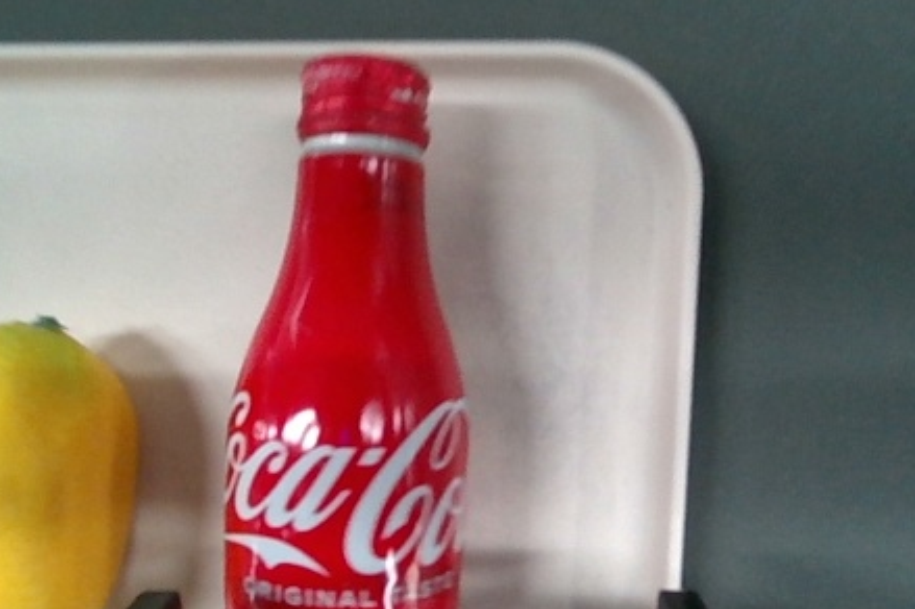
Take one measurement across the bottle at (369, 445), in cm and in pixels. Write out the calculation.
Physical size: about 4.6 cm
Edges: (227, 440), (465, 449)
Size in the image = sqrt((465 - 227)^2 + (449 - 440)^2) = 238 px
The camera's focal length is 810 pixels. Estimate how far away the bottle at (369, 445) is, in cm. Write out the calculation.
Distance = focal length * physical size / size in the image = 810 * 4.6 / 238 = 15.7 cm
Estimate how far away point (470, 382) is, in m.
0.203
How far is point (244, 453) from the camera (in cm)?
15.1
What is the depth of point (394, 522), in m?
0.146
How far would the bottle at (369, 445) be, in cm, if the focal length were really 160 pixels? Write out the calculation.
Distance = focal length * physical size / size in the image = 160 * 4.6 / 238 = 3.1 cm
